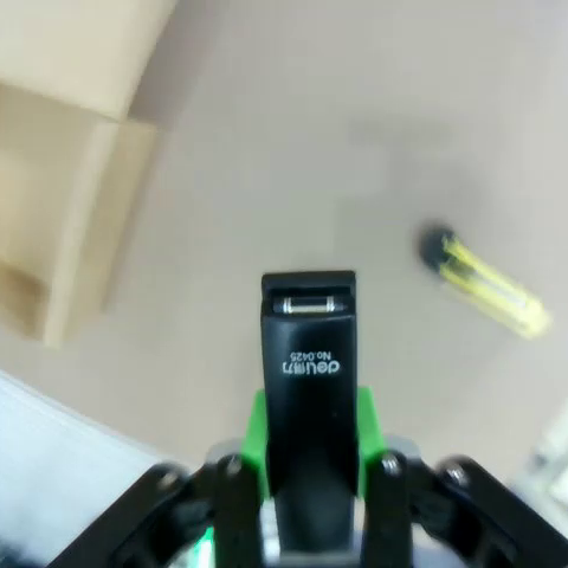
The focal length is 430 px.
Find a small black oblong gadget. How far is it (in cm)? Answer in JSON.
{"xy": [309, 380], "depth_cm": 11.7}
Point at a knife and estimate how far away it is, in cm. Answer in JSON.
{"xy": [485, 281], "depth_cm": 36.4}
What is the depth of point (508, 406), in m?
0.423
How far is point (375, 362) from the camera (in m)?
0.397
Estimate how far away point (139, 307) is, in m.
0.372
